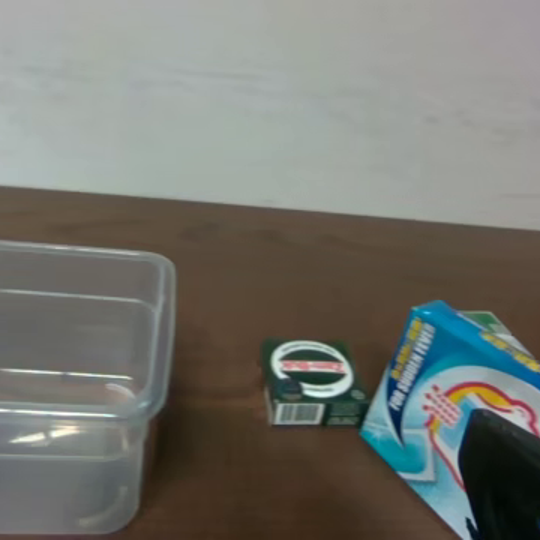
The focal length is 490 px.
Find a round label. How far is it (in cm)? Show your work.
Location: (308, 362)
Opposite edges: (280, 345), (347, 389)
Apparent span = sqrt((347 - 280)^2 + (389 - 345)^2) = 80 px
True span ≈ 5.5 cm
Distance from the camera = focal length * true span / apparent span = 490 * 5.5 / 80 = 33.7 cm
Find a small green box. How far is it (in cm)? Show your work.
Location: (315, 390)
Opposite edges: (266, 382), (357, 382)
Apparent span = 357 - 266 = 91 px
True span ≈ 6.2 cm
Distance from the camera = focal length * true span / apparent span = 490 * 6.2 / 91 = 33.4 cm
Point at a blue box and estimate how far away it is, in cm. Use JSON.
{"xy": [461, 369], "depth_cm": 25.4}
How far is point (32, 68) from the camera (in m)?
0.511
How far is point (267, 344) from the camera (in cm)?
35.4
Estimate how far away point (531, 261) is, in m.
0.560
